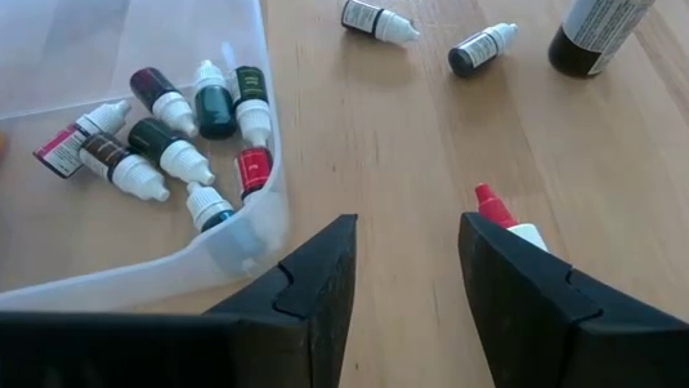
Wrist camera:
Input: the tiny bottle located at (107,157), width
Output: About 1.7cm across.
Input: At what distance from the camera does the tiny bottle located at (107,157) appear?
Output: It's roughly 19.6cm from the lens.
